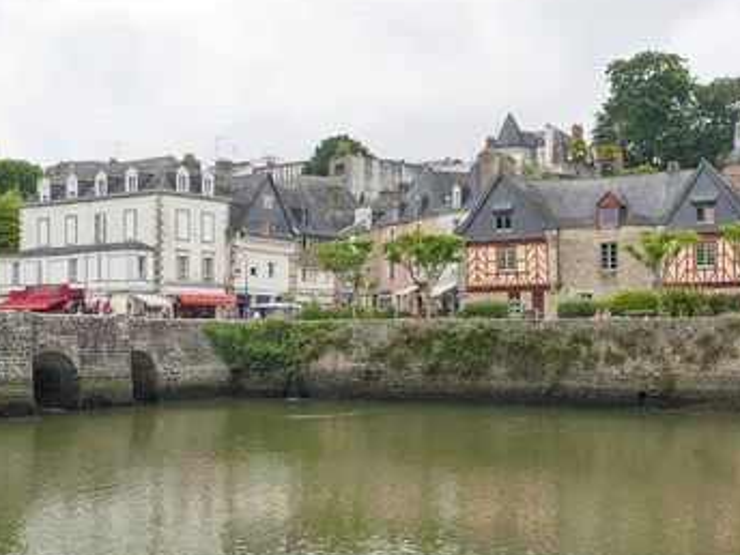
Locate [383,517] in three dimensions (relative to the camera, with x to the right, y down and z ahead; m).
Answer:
(0.20, 3.44, 15.17)

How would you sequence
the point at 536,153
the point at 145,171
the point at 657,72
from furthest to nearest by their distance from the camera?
the point at 536,153 > the point at 657,72 > the point at 145,171

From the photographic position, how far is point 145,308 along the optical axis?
43.2 meters

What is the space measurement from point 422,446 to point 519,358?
420 inches

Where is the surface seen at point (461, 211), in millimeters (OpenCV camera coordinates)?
(4186, -2994, 49382)

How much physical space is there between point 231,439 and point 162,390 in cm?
1055

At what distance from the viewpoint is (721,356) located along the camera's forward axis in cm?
3085

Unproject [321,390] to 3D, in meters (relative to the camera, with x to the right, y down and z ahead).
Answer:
(-1.64, 3.83, 36.08)

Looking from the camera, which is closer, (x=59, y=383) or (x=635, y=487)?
(x=635, y=487)

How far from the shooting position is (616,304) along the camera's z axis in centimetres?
3586

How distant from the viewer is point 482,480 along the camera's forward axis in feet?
60.6

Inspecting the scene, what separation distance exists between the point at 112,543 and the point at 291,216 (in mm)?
41054

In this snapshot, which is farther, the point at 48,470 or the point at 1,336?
the point at 1,336

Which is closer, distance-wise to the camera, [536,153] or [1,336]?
[1,336]

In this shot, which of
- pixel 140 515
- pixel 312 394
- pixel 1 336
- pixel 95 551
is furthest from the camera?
pixel 312 394

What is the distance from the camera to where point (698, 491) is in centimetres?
1744

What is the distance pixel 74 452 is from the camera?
72.2ft

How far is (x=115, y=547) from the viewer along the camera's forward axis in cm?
1320

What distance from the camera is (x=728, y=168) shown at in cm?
4502

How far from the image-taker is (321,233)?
180ft

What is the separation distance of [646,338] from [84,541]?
2199 centimetres

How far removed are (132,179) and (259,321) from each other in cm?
1209

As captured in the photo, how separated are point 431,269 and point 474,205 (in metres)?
6.18
